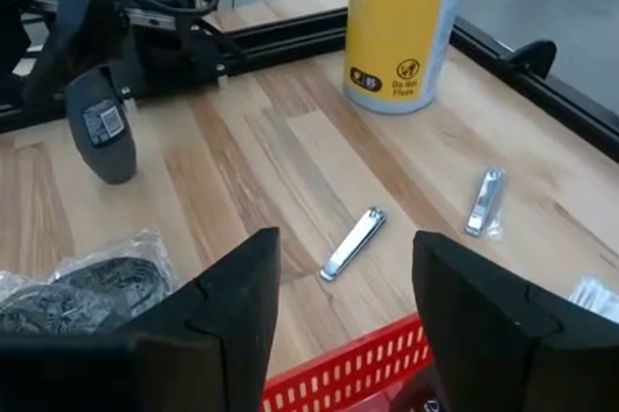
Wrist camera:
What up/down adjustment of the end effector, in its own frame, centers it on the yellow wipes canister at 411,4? Up 0.054 m.
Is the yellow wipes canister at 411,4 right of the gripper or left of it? Right.
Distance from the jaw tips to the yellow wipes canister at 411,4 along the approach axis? 0.331 m.
